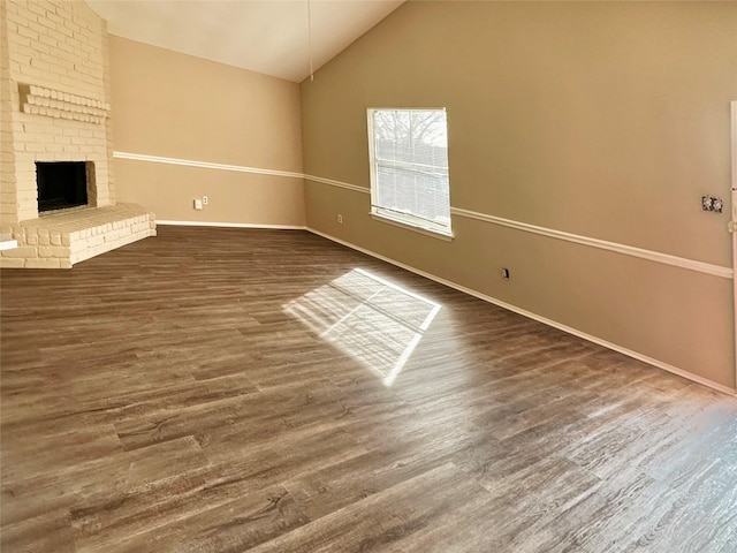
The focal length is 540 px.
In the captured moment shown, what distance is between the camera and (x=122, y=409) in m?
2.71

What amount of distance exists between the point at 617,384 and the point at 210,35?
20.1ft

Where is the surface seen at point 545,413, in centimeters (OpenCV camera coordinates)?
(100, 78, 307)

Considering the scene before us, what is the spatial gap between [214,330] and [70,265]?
2.18 metres

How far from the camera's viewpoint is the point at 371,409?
9.62ft

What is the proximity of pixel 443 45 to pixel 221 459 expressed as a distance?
4.88m

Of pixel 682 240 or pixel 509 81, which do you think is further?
pixel 509 81

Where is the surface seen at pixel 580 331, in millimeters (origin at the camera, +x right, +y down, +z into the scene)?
(1819, 468, 4621)

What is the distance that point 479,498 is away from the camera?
2.21 m

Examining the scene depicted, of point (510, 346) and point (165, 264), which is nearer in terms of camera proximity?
point (510, 346)

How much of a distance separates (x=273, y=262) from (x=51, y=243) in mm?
2274

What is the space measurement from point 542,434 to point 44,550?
222 cm

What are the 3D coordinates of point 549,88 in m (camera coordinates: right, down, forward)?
(1.55, -1.61, 4.61)

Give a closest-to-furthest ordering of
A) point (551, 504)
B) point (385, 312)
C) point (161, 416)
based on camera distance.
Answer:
1. point (551, 504)
2. point (161, 416)
3. point (385, 312)

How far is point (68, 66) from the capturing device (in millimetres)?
5871

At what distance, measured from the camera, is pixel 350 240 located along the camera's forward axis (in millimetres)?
7891

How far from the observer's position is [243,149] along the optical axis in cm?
820

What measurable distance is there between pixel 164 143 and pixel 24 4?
244 cm

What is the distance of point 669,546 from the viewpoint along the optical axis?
2.02 meters

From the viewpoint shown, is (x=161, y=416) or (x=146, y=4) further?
(x=146, y=4)

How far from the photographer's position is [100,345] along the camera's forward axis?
11.4 ft

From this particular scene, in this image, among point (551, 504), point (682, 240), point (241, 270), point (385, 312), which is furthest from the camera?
point (241, 270)

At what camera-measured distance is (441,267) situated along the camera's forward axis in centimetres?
618
